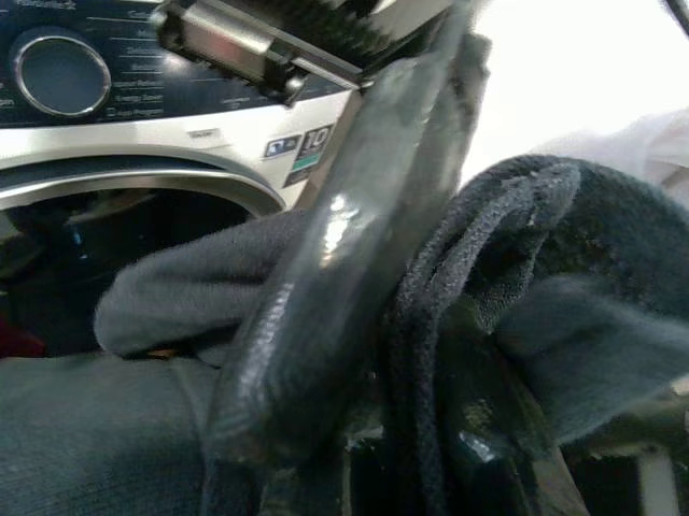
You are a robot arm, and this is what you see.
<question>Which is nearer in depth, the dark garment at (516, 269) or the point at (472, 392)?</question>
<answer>the point at (472, 392)</answer>
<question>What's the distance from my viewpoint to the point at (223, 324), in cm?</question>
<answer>10.5 centimeters</answer>
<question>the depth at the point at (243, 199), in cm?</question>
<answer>45.4 centimeters</answer>
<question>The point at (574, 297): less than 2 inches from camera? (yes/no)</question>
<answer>no</answer>
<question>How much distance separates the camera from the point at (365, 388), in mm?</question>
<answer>63 millimeters</answer>
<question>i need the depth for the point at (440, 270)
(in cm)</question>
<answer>6.7 centimeters</answer>
